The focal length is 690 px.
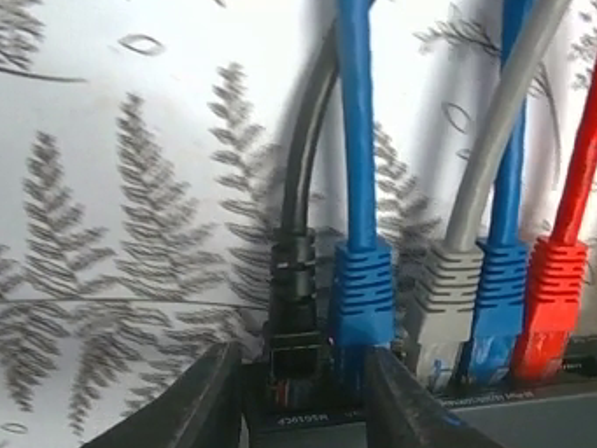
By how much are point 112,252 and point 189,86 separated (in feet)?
0.12

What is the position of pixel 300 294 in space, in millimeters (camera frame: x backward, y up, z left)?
(-140, -15, 0)

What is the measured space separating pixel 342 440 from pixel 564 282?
0.06 m

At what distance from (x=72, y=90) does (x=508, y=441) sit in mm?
123

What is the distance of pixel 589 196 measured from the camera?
0.15m

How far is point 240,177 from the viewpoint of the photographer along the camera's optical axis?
0.14 metres

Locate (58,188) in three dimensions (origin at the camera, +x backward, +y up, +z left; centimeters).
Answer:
(-13.3, 0.7, 4.6)

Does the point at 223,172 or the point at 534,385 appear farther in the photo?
the point at 534,385

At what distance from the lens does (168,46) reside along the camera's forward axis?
0.425ft

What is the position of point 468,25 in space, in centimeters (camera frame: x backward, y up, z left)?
(-14.4, 4.1, -3.5)

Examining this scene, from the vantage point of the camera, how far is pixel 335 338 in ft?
0.48

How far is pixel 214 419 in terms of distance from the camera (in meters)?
0.11

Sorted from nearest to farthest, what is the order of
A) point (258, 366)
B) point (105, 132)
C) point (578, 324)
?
point (105, 132) < point (258, 366) < point (578, 324)

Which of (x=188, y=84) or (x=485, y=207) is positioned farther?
(x=485, y=207)

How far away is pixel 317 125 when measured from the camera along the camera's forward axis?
0.14m

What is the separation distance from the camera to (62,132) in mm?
130

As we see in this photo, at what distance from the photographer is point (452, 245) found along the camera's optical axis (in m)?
0.15

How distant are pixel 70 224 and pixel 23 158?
1.5 cm

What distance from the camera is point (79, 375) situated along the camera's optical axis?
0.15 meters

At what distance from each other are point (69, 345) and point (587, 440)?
126mm

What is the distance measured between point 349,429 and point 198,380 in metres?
0.04

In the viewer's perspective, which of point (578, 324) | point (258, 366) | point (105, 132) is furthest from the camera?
point (578, 324)
